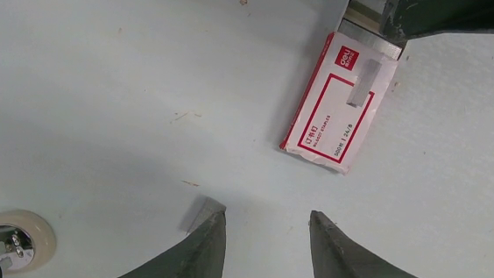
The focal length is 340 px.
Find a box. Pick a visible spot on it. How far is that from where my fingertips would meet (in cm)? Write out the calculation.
Where the fingertips would meet: pixel (266, 208), depth ≈ 14.9 cm
Box: pixel (352, 76), depth ≈ 17.8 cm
Ahead = object depth − fingertip depth = 17.8 − 14.9 = 2.9 cm
Right of the fingertips ≈ 4.4 cm
Down from the fingertips ≈ -6.5 cm
Straight-line distance = √(ahead² + right² + down²) = √(2.9² + 4.4² + (-6.5)²) = 8.4 cm
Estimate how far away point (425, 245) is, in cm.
21.7
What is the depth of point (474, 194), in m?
0.210
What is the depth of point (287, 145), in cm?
18.8
